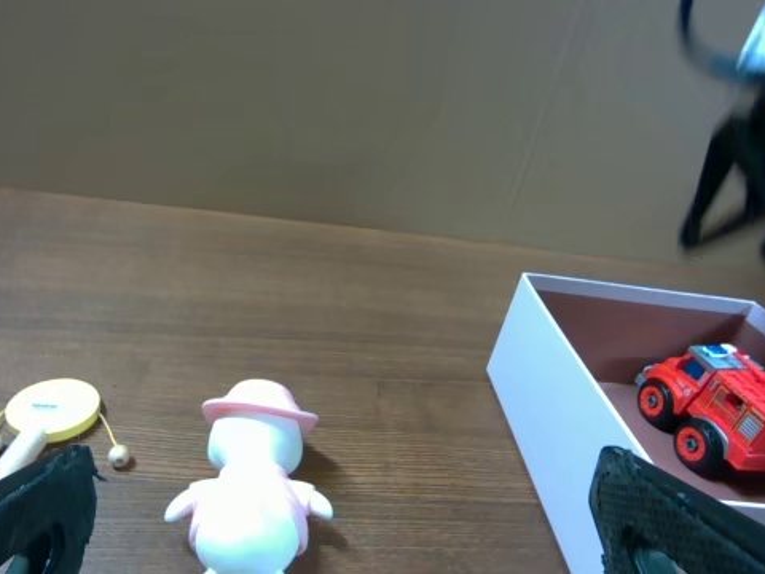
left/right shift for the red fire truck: 251 mm to the right.
